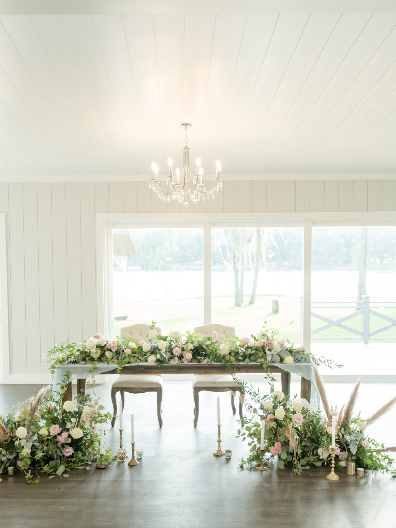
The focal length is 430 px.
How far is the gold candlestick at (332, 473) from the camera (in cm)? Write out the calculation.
Endpoints: (332, 446), (332, 480)
Real size ≈ 22.8 cm
Apparent size = 480 - 446 = 34 px
Depth = focal length · real size / apparent size = 430 · 22.8 / 34 = 288.4 cm
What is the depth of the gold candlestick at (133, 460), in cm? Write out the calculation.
Endpoints: (131, 443), (136, 465)
Real size ≈ 16.2 cm
Apparent size = √((136 - 131)² + (465 - 443)²) = 23 px
Depth = focal length · real size / apparent size = 430 · 16.2 / 23 = 302.9 cm
